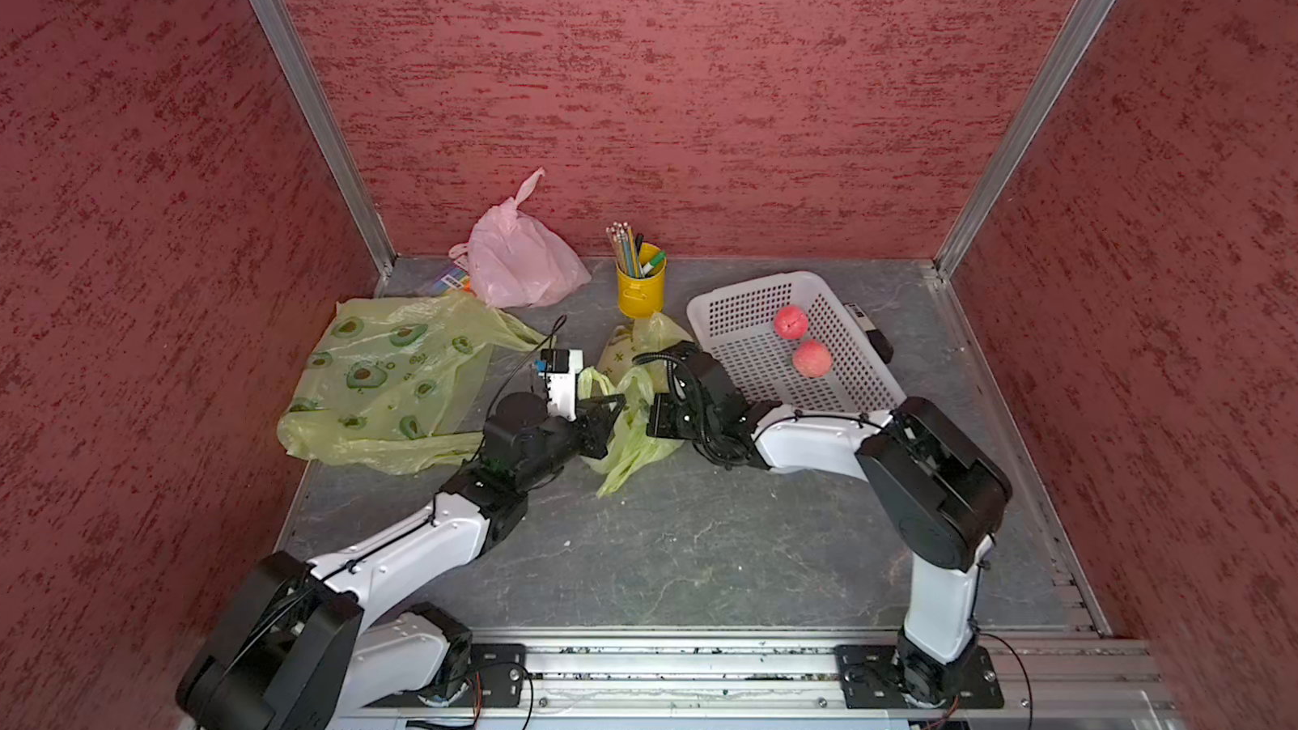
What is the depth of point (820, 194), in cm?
113.0
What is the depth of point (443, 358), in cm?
103.0
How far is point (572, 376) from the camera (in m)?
0.747
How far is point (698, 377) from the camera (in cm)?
75.0
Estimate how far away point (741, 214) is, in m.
1.175
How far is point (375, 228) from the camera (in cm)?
117.6
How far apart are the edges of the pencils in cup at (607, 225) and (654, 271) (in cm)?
13.6
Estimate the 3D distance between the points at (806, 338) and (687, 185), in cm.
36.7
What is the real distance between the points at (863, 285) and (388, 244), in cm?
99.0
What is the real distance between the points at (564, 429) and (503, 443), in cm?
11.7
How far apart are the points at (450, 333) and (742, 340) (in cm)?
53.7
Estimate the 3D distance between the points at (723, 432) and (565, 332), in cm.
46.2
